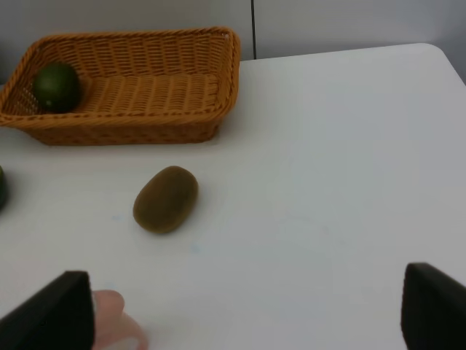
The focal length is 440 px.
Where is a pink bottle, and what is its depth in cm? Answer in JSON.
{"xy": [113, 325], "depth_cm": 34.0}
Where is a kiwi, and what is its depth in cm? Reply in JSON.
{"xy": [166, 199], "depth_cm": 45.6}
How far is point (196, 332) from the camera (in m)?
0.392
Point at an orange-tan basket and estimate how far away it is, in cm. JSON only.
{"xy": [130, 131], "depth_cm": 53.8}
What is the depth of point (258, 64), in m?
0.662
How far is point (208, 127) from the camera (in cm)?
52.9
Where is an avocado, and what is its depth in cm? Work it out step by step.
Pixel: (57, 86)
Opposite edges: (36, 98), (78, 78)
Span in the image = √((78 − 36)² + (98 − 78)²) = 47 px
Physical span ≈ 6.1 cm
Distance from the camera = focal length × physical span ÷ span in the image = 440 × 6.1 ÷ 47 = 57.1 cm
